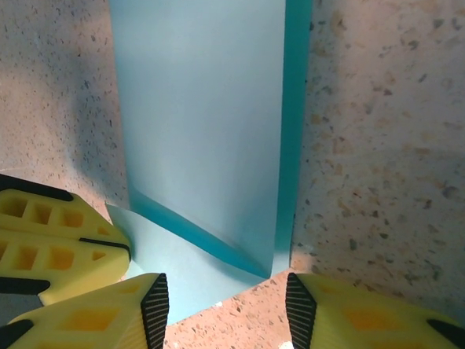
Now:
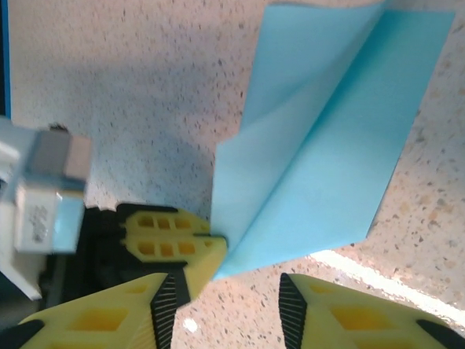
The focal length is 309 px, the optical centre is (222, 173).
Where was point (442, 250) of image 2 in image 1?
hidden
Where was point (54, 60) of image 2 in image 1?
out of view
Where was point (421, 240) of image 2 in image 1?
hidden
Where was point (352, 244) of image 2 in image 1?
[238, 309]
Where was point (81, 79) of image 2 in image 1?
out of view
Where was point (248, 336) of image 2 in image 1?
out of view
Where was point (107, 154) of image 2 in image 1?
hidden
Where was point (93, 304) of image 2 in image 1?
on the gripper
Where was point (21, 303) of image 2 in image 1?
out of view
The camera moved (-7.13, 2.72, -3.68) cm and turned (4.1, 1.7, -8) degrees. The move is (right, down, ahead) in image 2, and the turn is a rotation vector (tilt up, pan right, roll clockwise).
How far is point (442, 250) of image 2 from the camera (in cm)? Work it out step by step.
Match in image 1: hidden, so can't triangulate
Estimated depth ≈ 13.0 cm
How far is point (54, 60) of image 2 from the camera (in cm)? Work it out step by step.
Match in image 1: out of view, so can't triangulate
Estimated depth ≈ 40.4 cm
